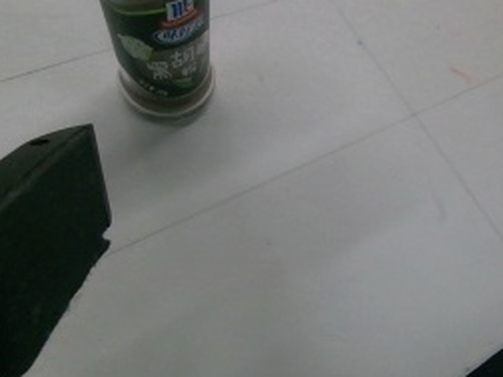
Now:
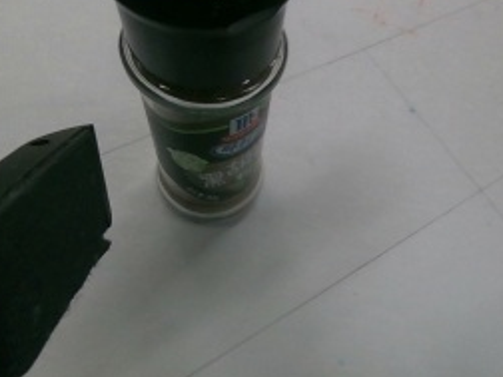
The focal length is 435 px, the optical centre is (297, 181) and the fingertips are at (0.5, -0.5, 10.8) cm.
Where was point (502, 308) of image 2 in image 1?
[419, 212]
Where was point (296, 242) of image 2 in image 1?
[239, 144]
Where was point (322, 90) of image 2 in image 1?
[279, 20]
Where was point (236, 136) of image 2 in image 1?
[174, 23]
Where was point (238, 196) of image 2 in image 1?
[187, 96]
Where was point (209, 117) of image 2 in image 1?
out of view
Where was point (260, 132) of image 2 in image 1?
[200, 28]
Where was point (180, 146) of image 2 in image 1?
[127, 31]
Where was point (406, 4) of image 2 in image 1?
out of view
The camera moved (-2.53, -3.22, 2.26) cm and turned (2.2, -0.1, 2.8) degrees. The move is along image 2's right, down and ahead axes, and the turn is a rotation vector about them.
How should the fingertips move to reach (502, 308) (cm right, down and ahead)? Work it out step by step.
Same point in image 1: (419, 212)
Lens distortion: small
Corrected for the turn = (419, 212) rotated by (-2.2, 0.1, -2.8) degrees = (422, 223)
Parallax in y = 223 - 308 = -85 px
Pixels from centre = 223 - 181 = 42 px
Depth = (focal length * move down - pixels from centre * move ahead) / parallax = (435 * (-3.22) - 42 * 2.26) / (-85) = (-1400.7 - 94.92) / (-85) = -1495.62 / (-85) = 17.6 cm
Right of the camera = (x - centre x) * depth / focal length = (502 - 297) * 17.6 / 435 = 8.3 cm
Down from the camera = (y - centre y) * depth / focal length = (308 - 181) * 17.6 / 435 = 5.1 cm
From the fingertips = (right, down, depth) - fingertips = (8.3, 5.1, 17.6) - (0.5, -0.5, 10.8) = (7.8, 5.6, 6.8) cm
Between the fingers? no
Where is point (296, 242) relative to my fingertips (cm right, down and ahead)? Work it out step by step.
Same point in image 1: (239, 144)
Lens distortion: small
Corrected for the turn = (239, 144) rotated by (-2.2, 0.1, -2.8) degrees = (239, 164)
Parallax in y = 164 - 242 = -78 px
Pixels from centre = 164 - 181 = -17 px
Depth = (focal length * move down - pixels from centre * move ahead) / parallax = (435 * (-3.22) - (-17) * 2.26) / (-78) = (-1400.7 - (-38.42)) / (-78) = -1362.28 / (-78) = 17.5 cm
Right of the camera = (x - centre x) * depth / focal length = (296 - 297) * 17.5 / 435 = 0.0 cm
Down from the camera = (y - centre y) * depth / focal length = (242 - 181) * 17.5 / 435 = 2.5 cm
From the fingertips = (right, down, depth) - fingertips = (0.0, 2.5, 17.5) - (0.5, -0.5, 10.8) = (-0.5, 3.0, 6.7) cm
Between the fingers? no
